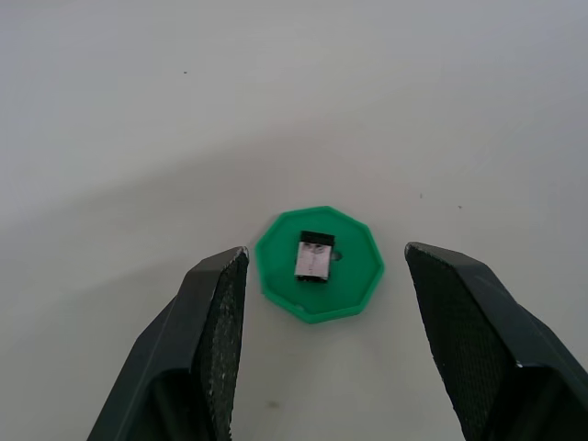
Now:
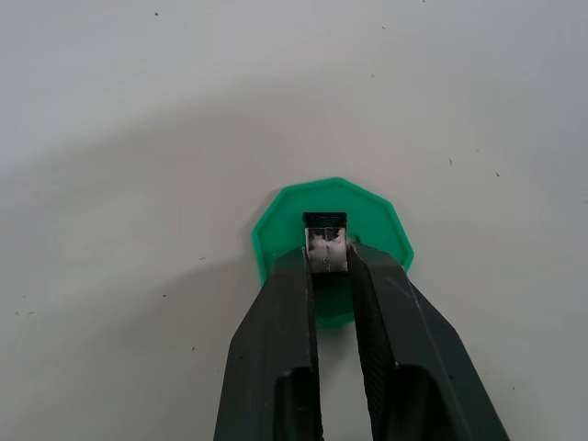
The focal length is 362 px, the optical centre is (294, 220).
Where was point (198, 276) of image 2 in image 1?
hidden
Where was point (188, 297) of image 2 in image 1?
hidden
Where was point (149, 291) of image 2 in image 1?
[169, 294]
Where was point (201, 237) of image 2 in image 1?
[213, 251]
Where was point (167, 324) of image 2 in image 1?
hidden
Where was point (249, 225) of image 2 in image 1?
[253, 242]
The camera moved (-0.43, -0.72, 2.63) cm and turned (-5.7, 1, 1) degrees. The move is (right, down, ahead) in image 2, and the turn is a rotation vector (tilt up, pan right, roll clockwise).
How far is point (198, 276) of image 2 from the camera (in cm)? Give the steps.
In image 1: hidden, so can't triangulate
Estimated depth ≈ 11.8 cm
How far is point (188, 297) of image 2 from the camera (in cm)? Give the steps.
In image 1: hidden, so can't triangulate
Estimated depth ≈ 11.4 cm
